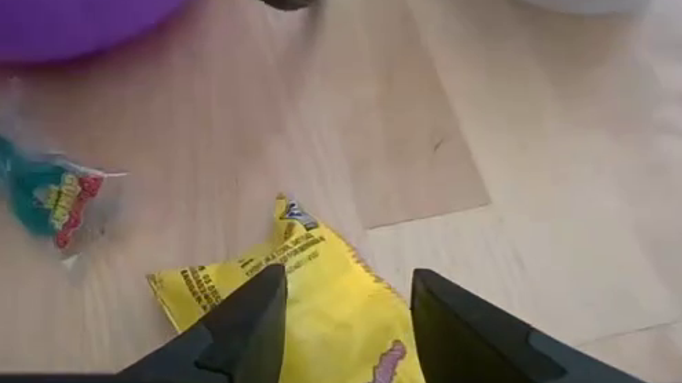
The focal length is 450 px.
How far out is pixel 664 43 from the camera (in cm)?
21.2

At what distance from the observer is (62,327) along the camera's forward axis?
0.129m

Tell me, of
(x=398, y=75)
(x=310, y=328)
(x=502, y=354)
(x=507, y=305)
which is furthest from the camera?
(x=398, y=75)

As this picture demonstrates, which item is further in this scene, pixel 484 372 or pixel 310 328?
pixel 310 328

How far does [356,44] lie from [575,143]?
9.7 centimetres

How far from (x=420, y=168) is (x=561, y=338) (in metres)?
0.073

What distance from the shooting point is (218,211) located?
5.99 inches

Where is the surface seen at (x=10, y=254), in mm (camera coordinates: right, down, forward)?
(-108, 20, 137)

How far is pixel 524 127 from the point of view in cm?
18.2

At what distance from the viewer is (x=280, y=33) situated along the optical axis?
0.634ft

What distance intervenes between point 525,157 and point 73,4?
0.548 feet

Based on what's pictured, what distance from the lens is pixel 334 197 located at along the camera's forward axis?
6.29 inches

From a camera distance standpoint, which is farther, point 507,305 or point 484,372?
point 507,305

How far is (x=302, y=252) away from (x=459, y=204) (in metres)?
0.063

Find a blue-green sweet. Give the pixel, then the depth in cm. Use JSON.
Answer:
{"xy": [42, 193], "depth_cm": 13.6}

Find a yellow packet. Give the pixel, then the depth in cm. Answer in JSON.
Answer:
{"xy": [316, 307], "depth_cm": 12.5}

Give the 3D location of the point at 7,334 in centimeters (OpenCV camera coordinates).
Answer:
(-10.1, 4.3, 12.6)

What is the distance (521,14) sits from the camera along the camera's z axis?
0.213 meters

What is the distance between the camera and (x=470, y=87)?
19.0cm
